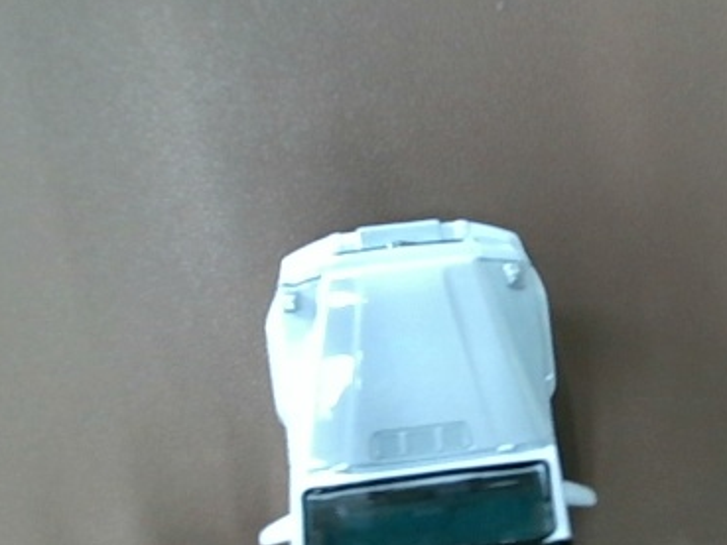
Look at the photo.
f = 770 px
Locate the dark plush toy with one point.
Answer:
Not visible.
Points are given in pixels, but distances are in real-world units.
Kindly provide the distance between pixel (442, 392) and pixel (75, 40). No need to be exact. Write numbers in words.
Answer:
Eleven centimetres.
